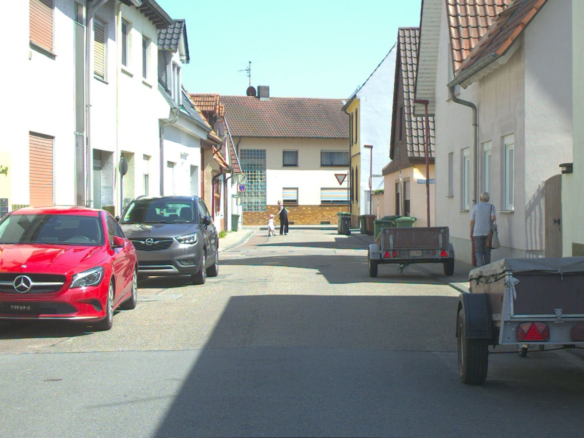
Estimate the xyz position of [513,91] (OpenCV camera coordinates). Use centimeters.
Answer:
(434, -247, 2448)

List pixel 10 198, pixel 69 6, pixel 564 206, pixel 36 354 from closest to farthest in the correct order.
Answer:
pixel 36 354, pixel 10 198, pixel 564 206, pixel 69 6

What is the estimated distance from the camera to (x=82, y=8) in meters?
25.1

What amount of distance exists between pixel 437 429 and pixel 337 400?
119 centimetres

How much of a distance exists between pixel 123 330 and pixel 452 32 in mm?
20996

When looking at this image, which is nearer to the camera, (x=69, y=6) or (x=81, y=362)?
(x=81, y=362)

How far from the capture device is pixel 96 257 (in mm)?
14581

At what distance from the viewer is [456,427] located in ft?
27.5

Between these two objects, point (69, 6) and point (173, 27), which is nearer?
point (69, 6)

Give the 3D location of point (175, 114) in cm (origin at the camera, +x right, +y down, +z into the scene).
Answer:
(-338, -301, 3612)

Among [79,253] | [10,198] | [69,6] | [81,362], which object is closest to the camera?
[81,362]

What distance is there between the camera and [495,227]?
23445mm

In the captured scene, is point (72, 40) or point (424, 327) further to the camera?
point (72, 40)

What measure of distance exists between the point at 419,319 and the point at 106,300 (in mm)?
4116

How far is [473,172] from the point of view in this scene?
3031 cm

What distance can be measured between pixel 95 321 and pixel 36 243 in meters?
2.80

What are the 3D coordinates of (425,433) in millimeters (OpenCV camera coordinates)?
(875, 1395, 8206)

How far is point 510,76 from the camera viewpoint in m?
24.9

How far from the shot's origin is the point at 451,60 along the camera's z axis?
33.8 meters

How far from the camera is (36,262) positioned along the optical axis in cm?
1404

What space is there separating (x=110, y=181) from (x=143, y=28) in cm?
474

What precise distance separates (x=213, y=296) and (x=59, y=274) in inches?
229

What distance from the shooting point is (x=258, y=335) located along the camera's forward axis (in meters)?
13.7
